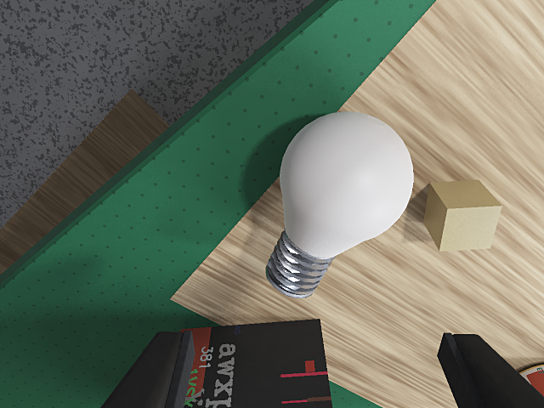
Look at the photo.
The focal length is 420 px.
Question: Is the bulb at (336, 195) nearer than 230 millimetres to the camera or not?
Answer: yes

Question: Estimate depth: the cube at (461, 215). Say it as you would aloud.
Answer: one hundred eighty millimetres

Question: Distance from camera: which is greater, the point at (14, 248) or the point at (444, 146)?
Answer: the point at (14, 248)

